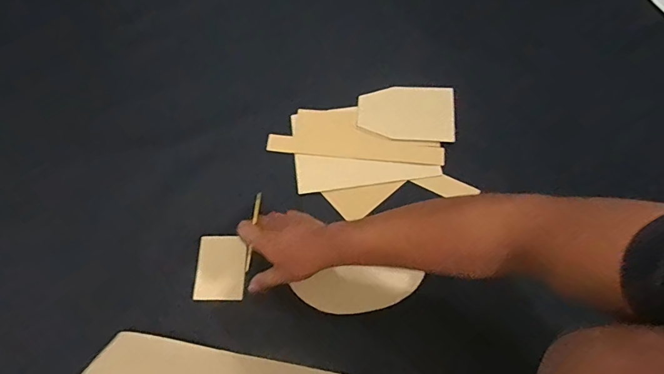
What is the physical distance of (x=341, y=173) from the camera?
0.66 meters

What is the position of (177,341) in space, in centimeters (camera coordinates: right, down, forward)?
(-19.3, 19.3, 51.3)

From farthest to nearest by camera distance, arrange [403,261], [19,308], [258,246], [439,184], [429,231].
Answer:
[19,308], [439,184], [258,246], [403,261], [429,231]

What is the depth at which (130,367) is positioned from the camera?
1.488ft

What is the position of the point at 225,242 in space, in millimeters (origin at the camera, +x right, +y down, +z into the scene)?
(-161, 84, 623)

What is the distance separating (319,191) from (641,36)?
674 millimetres

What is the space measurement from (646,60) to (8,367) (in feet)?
4.03

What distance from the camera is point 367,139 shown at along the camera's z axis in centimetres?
67.9

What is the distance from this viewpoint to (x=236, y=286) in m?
0.60

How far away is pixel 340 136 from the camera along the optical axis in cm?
68.0

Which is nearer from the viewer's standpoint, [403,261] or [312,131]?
[403,261]

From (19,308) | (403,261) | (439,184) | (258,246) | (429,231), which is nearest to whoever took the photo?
(429,231)

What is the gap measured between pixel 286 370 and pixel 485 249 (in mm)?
295

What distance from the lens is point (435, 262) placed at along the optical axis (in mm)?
404

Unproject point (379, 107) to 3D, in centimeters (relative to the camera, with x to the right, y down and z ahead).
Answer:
(8.0, -13.3, 69.5)

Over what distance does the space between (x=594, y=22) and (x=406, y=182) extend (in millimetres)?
583

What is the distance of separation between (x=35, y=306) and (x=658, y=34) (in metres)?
1.23

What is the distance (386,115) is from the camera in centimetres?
69.1

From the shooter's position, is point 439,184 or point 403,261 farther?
point 439,184

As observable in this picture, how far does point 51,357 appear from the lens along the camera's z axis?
71.2 cm

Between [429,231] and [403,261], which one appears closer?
[429,231]

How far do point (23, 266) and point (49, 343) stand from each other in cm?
15.2

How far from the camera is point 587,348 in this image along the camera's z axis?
239mm
